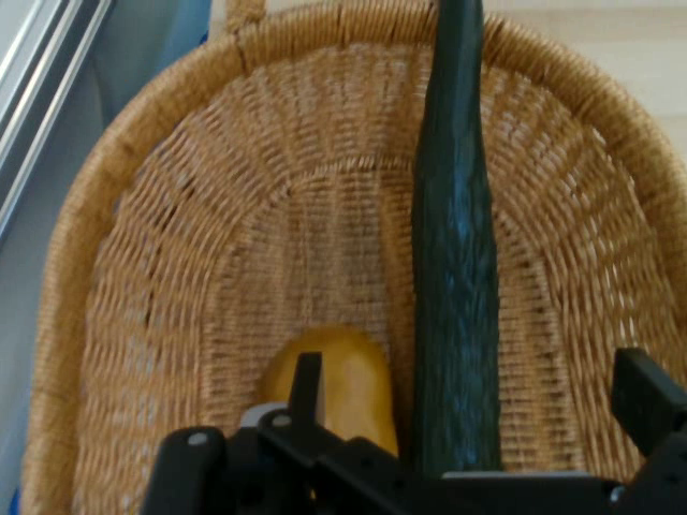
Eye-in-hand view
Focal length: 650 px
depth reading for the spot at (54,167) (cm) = 53.3
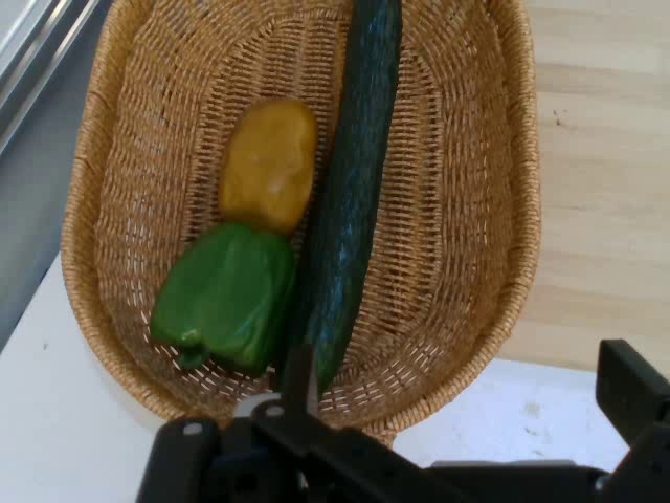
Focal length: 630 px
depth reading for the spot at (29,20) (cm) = 52.5
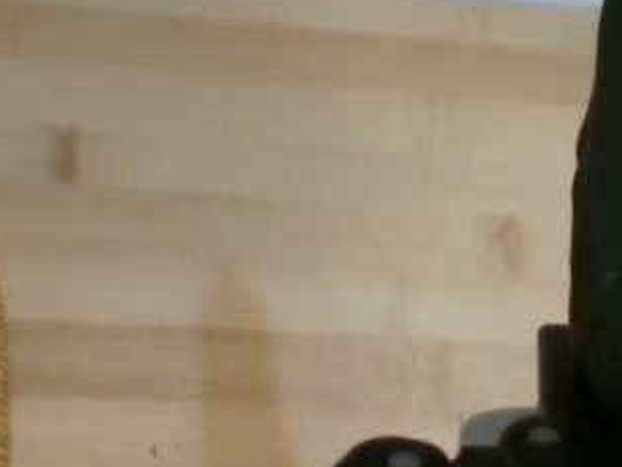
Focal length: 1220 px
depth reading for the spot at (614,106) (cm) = 15.5
